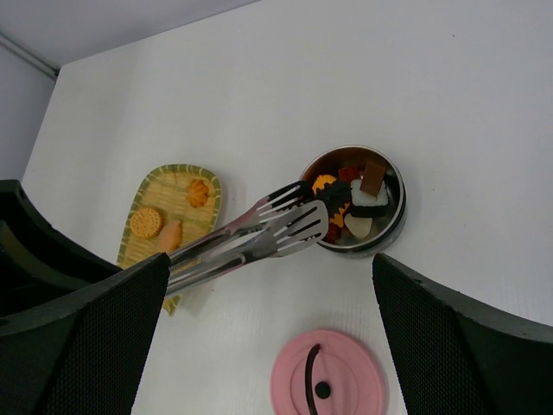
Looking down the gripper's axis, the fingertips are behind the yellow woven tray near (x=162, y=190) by 11 in.
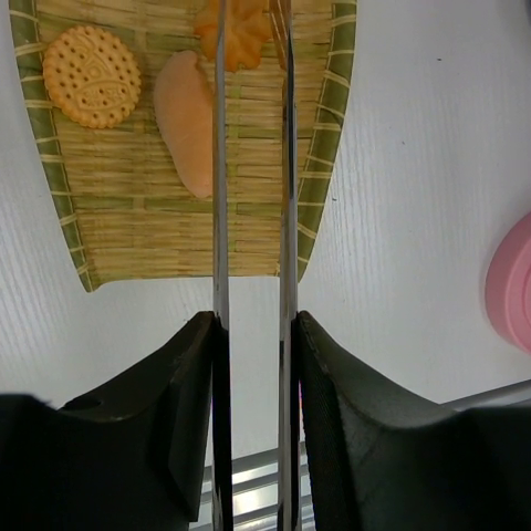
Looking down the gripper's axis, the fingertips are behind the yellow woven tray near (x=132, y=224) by 4 in.
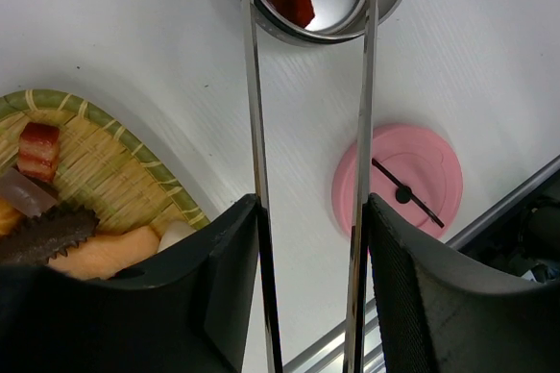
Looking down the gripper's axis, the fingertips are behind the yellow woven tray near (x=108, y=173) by 3 in.
